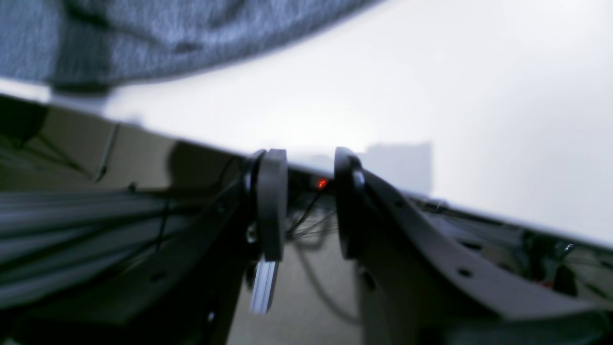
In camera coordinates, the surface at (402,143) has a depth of 17.8 centimetres.
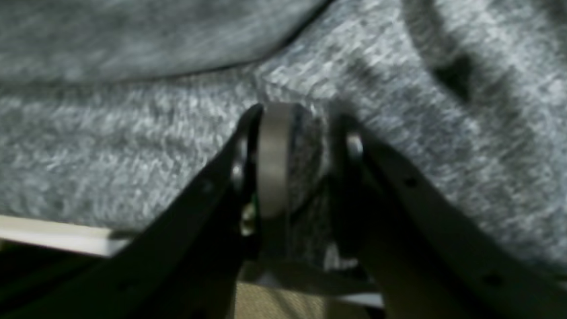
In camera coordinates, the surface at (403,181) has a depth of 7.7 centimetres.
